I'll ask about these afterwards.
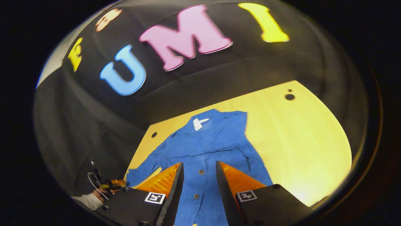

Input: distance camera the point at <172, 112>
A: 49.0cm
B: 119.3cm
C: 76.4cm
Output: C
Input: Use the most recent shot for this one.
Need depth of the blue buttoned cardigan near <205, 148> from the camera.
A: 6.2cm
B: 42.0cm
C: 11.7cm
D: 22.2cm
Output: B
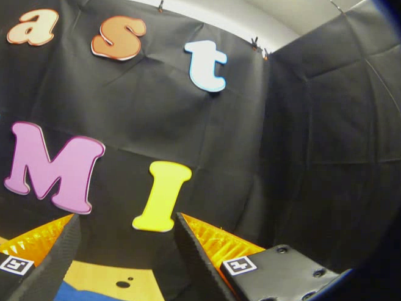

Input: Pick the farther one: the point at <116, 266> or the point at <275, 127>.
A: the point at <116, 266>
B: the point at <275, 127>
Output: B
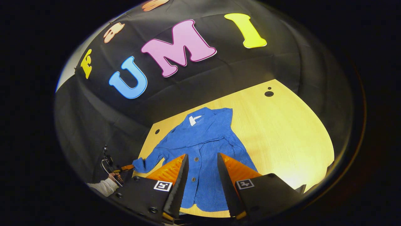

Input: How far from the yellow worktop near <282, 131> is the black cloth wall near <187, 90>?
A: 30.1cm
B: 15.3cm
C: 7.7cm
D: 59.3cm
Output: D
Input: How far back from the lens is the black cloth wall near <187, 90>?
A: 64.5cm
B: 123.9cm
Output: A
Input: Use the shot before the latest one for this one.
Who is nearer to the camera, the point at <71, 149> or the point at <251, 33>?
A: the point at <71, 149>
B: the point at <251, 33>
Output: A
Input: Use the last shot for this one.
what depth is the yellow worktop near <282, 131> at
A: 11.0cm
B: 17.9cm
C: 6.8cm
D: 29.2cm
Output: D
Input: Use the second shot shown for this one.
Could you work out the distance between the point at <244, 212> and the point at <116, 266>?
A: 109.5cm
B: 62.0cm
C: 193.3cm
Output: B
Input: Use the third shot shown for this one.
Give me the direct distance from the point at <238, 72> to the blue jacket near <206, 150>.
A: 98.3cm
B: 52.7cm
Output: B
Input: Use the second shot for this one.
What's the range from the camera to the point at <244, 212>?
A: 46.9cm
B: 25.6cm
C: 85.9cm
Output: C
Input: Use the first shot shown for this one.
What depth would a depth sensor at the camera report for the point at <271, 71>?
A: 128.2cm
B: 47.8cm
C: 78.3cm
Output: B
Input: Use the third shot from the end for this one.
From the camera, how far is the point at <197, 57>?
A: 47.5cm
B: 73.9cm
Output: A
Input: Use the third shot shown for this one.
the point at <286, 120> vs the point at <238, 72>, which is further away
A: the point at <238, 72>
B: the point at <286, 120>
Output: A
